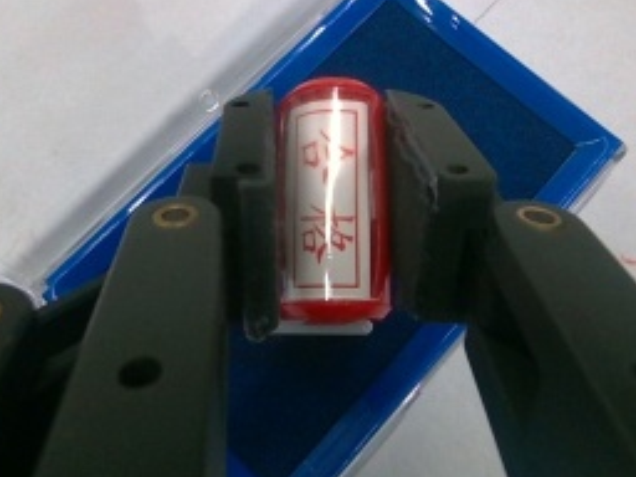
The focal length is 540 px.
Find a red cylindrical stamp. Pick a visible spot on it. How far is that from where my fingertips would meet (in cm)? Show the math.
Where the fingertips would meet: pixel (314, 165), depth ≈ 10.8 cm
Red cylindrical stamp: pixel (331, 199), depth ≈ 10.3 cm
Forward = object depth - fingertip depth = 10.3 - 10.8 = -0.5 cm
Right of the fingertips ≈ 0.3 cm
Down from the fingertips ≈ 0.7 cm
Total distance = √(forward² + right² + down²) = √((-0.5)² + 0.3² + 0.7²) = 0.9 cm
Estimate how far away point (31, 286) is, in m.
0.149
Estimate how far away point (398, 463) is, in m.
0.137
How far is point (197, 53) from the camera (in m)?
0.167
